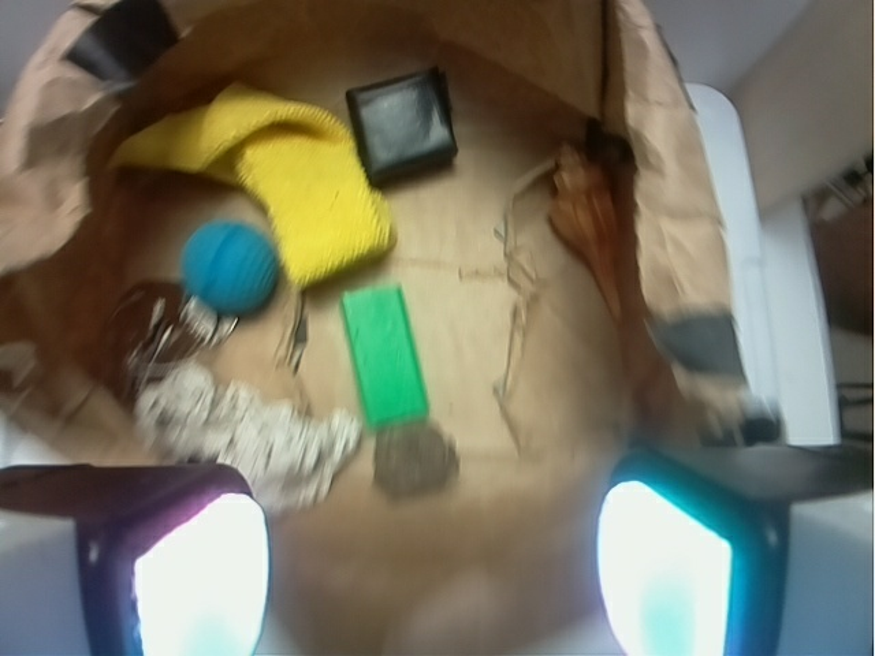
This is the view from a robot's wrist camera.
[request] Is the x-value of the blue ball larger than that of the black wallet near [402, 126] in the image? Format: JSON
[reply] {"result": "no"}
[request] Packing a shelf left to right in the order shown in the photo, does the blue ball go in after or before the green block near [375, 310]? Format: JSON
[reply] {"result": "before"}
